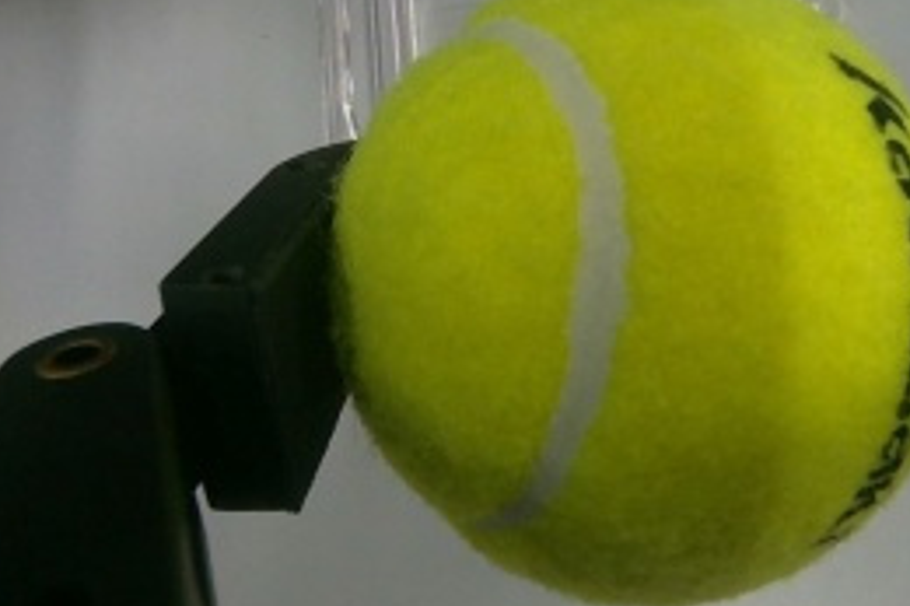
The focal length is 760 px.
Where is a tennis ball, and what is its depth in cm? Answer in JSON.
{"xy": [652, 246], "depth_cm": 6.4}
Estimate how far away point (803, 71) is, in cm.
6.9
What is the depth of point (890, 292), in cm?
6.7
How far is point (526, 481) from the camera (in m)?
0.068
